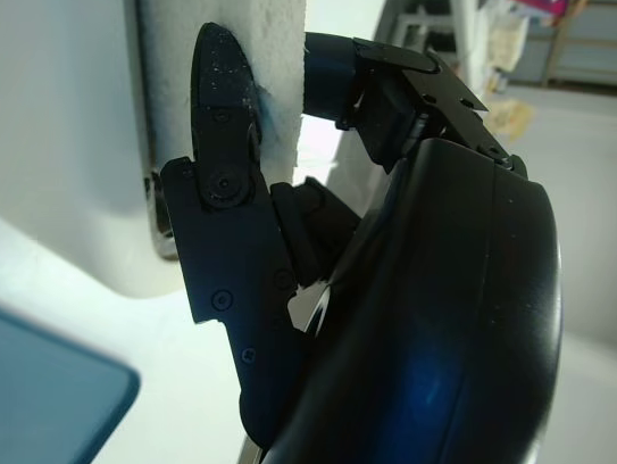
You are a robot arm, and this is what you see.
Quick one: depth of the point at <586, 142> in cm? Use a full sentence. The point at <586, 142> appears at a camera distance of 411.3 cm.
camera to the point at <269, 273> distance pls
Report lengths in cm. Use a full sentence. In camera coordinates, the point at <269, 273> has a depth of 7.4 cm.
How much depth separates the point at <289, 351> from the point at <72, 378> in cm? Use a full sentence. Measured from the camera, the point at <72, 378> sits behind the point at <289, 351> by 23.9 cm.
